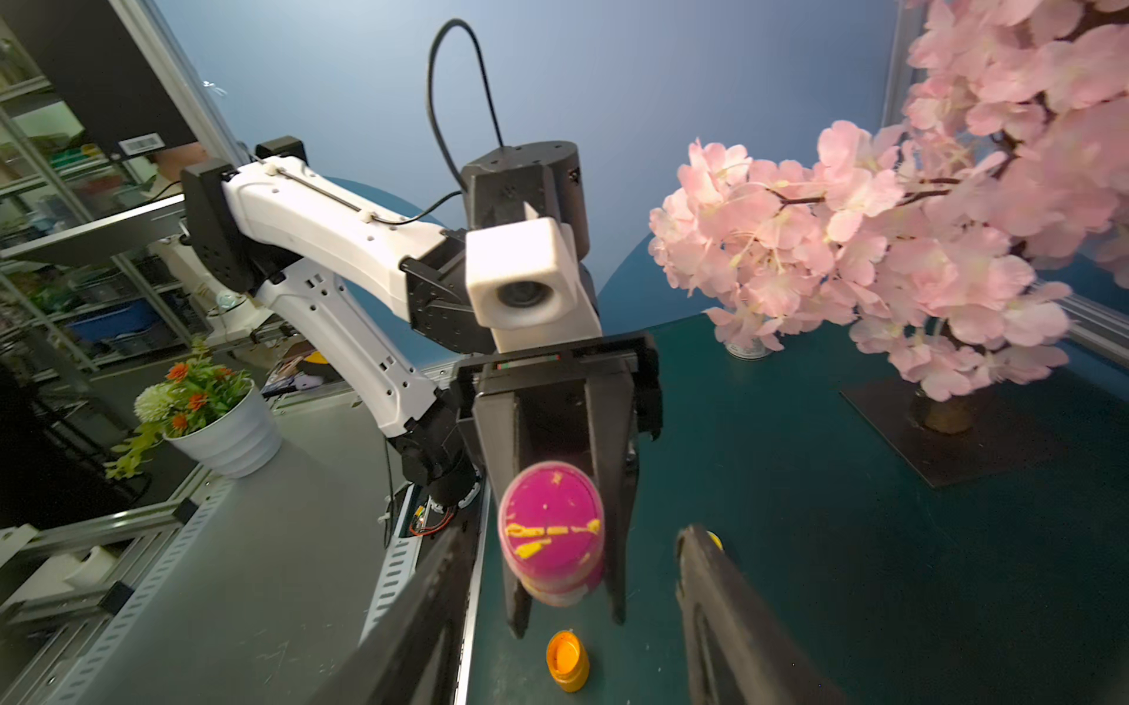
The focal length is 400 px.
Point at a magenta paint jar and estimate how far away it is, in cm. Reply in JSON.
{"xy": [550, 515], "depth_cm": 11.0}
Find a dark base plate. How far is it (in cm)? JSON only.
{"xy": [1005, 442], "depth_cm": 42.1}
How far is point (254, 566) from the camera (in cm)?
53.5
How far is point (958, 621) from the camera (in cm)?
32.2
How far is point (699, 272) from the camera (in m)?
0.257
